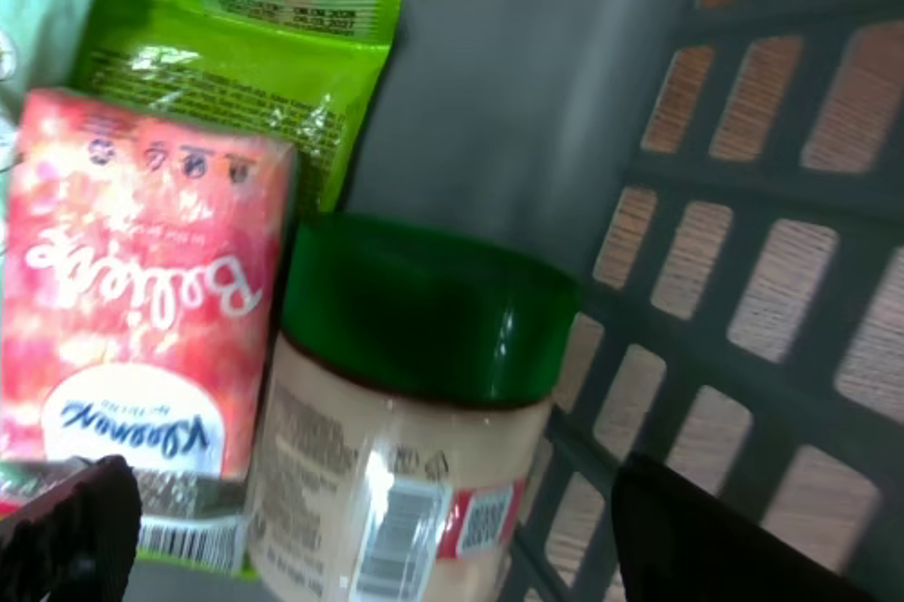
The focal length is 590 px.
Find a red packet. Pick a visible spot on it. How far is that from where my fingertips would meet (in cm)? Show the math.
Where the fingertips would meet: at (375, 486), depth ≈ 9.5 cm
Red packet: at (147, 196), depth ≈ 11.6 cm
Forward = object depth - fingertip depth = 11.6 - 9.5 = 2.1 cm
Right of the fingertips ≈ -4.5 cm
Down from the fingertips ≈ -5.0 cm
Straight-line distance = sqrt(forward^2 + right^2 + down^2) = sqrt(2.1^2 + (-4.5)^2 + (-5.0)^2) = 7.0 cm
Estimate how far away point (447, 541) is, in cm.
12.0
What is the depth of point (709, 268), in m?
0.13
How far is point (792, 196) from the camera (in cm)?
11.2
